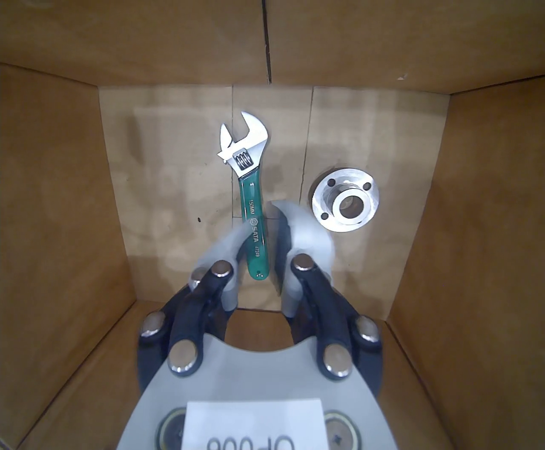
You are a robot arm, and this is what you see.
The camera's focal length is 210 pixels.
Q1. What depth does the camera see the spot at (309, 246) at? Report lengths in cm. Roughly is fine. Digits only.
A1. 10

Q2. In terms of distance to the camera, which is greater: the spot at (132, 397) or the spot at (127, 146)?
A2. spot at (127, 146)

Q3. Depth-wise, which is further back, the spot at (366, 166) or the spot at (130, 313)?
A3. spot at (130, 313)

